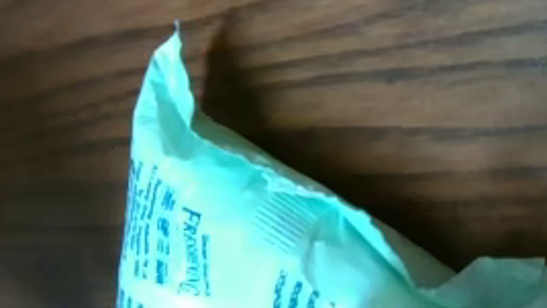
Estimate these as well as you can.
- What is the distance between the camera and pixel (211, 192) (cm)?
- 11.0 centimeters.
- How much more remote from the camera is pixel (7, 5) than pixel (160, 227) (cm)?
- 4.2 centimeters.
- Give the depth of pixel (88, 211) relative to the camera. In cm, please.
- 16.6 centimeters.
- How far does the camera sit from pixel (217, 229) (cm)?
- 11.0 centimeters.
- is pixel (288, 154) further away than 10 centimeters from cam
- Yes.
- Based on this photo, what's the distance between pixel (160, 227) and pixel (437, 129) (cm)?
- 5.0 centimeters.
